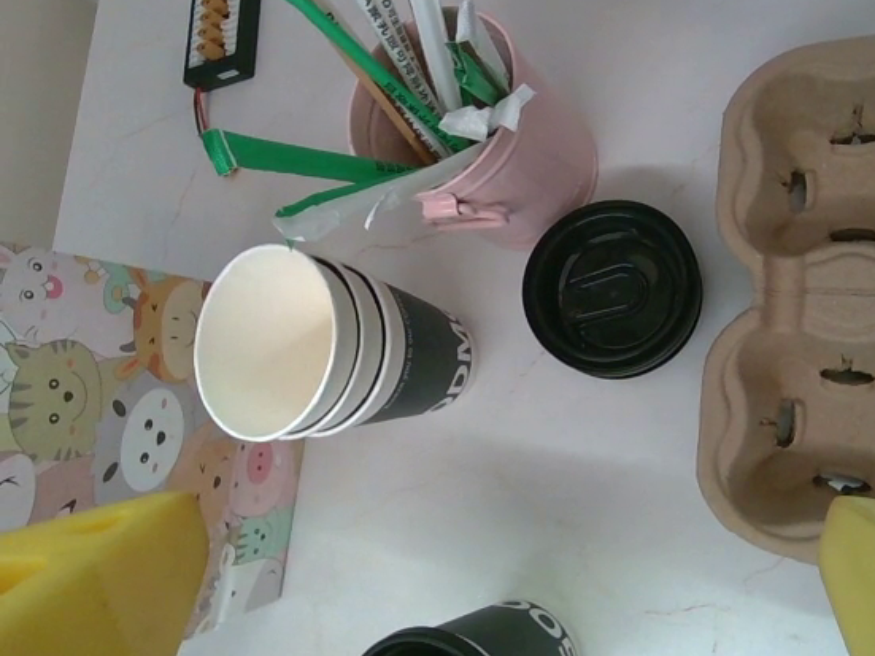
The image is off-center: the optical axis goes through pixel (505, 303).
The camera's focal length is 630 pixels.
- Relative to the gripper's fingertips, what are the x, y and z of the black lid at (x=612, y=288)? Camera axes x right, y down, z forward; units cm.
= (5.5, -4.2, 23.5)
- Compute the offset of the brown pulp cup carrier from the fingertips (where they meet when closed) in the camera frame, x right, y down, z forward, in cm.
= (16.3, -8.4, 18.7)
